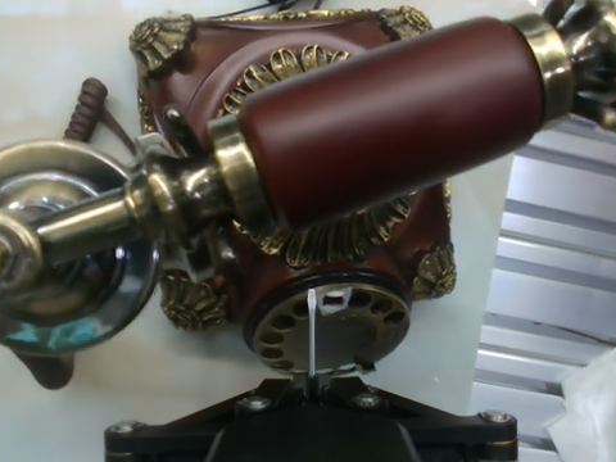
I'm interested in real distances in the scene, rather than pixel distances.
Query: Length of the straight line joining pixel 602,64 and pixel 35,440? A rough figure will do. Tell me briefly.
Result: 15 in or so.
Query: Length of the straight line joining pixel 565,241 and pixel 273,114? A rough figure will do. Tell me briefly.
Result: 13 in or so.
Query: Length of the straight line joining pixel 203,380 and pixel 112,108? A rough figure will do. Tell me briefly.
Result: 7 in or so.
Query: between pixel 203,380 and pixel 602,64 which is further from camera
Tell me briefly.
Result: It's pixel 203,380.
Query: How much distance separates the camera from pixel 35,440? A rough figure will do. Tell me briefly.
Result: 14 in or so.
Query: Judging by depth only, is pixel 426,130 nearer to the viewer than pixel 112,108? (yes/no)
Result: yes
Query: Pixel 565,241: less than 7 in from camera? (yes/no)
Result: no
